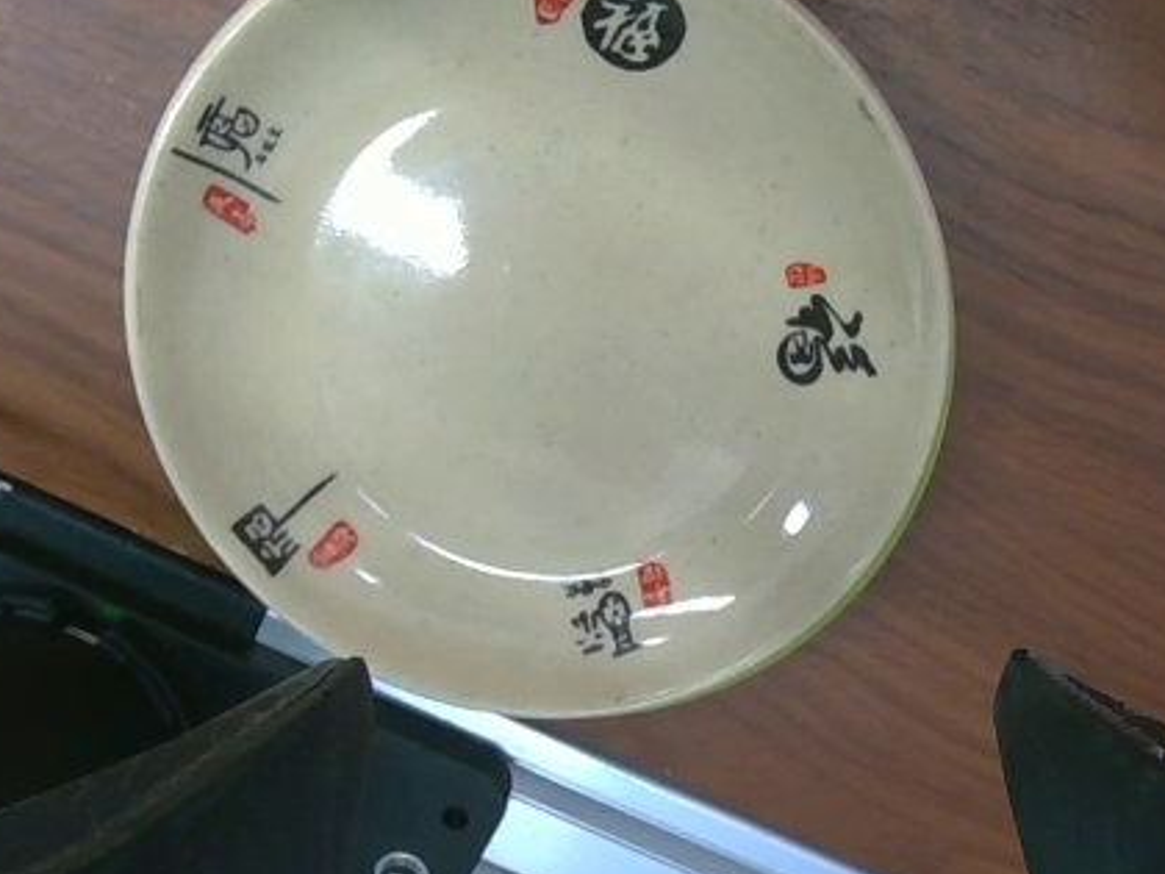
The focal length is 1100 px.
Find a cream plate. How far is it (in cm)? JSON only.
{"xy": [542, 295], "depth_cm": 21.2}
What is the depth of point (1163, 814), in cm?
9.8
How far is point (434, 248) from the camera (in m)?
0.208
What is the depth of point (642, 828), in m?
0.266
